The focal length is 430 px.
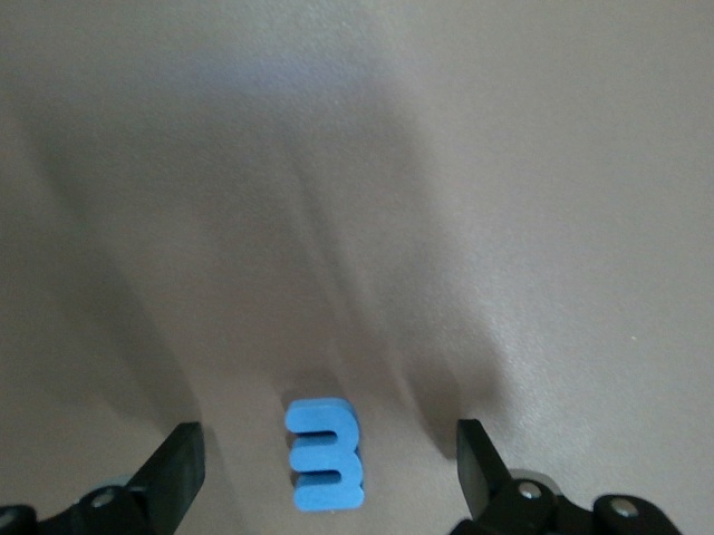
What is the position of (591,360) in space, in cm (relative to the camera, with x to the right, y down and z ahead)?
(7.9, 3.1, 14.6)

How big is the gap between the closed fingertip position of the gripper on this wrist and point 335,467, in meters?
0.023

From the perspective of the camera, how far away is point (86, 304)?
0.478 feet

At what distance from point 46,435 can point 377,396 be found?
117mm

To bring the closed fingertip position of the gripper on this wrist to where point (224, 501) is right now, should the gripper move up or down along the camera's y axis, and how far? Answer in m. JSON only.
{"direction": "down", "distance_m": 0.022}

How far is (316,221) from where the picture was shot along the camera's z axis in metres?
0.143

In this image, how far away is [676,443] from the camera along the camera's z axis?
0.485 ft

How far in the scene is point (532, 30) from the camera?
0.451 ft

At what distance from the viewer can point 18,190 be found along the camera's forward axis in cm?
14.3

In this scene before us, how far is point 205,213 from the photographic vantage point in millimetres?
143

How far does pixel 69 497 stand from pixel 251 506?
6.5cm

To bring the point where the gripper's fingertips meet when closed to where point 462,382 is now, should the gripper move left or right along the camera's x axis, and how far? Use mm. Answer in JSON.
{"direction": "right", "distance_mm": 46}

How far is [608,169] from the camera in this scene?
0.140 m

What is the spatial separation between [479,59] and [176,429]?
155 mm

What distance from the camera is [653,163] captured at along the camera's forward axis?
14.0cm

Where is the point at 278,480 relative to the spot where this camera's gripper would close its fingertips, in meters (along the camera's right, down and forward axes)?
(-0.017, 0.014, -0.014)

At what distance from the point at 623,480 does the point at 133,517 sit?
0.153m

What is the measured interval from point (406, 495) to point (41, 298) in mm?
143

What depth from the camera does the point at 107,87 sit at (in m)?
0.140

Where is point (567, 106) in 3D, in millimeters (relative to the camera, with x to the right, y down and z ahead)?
(67, -53, 139)

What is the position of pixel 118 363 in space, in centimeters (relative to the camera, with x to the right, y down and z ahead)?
(-8.3, 3.3, 14.7)

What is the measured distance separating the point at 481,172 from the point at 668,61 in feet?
0.227
